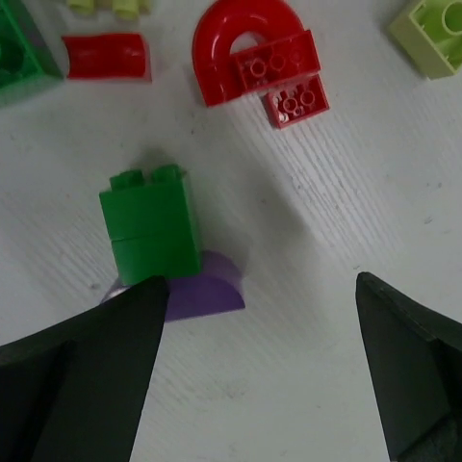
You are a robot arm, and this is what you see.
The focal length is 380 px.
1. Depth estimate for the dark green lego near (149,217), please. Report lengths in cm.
approx. 14.5 cm
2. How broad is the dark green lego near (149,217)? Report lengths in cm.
approx. 3.3 cm
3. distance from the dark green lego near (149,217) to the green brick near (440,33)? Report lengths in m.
approx. 0.138 m
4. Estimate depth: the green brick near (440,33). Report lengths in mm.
approx. 153 mm
